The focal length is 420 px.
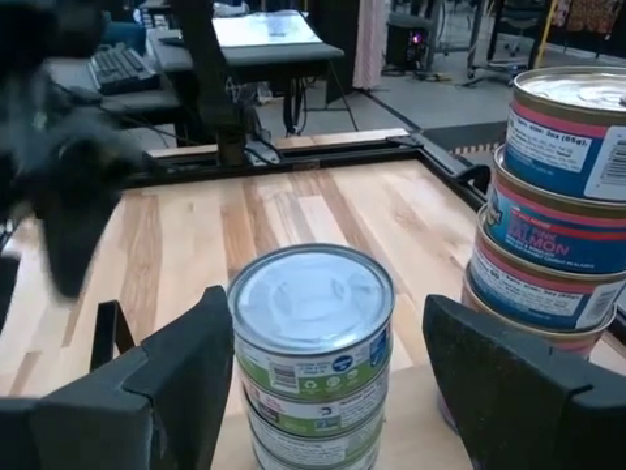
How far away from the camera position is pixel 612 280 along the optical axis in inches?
8.62

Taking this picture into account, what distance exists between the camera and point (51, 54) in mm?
303

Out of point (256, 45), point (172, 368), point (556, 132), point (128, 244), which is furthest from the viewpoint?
point (256, 45)

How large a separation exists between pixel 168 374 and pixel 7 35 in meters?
0.31

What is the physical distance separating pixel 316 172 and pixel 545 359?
0.75 meters

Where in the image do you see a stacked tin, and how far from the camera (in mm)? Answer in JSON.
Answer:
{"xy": [560, 242], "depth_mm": 213}

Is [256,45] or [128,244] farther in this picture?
[256,45]

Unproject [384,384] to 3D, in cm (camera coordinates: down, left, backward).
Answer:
(7.8, -3.7, -22.0)

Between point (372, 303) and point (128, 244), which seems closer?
point (372, 303)

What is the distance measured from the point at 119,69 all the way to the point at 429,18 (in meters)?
4.48

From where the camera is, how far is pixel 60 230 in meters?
0.23

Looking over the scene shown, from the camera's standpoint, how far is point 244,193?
73.1 centimetres

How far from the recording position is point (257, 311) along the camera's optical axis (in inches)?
8.01

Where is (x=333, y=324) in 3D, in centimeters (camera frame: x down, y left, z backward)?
(4.1, -0.9, -19.6)

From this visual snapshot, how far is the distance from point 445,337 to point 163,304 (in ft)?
1.48

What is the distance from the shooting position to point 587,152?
0.19 meters

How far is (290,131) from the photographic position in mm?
1587

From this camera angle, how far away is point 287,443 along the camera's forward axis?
0.725 feet
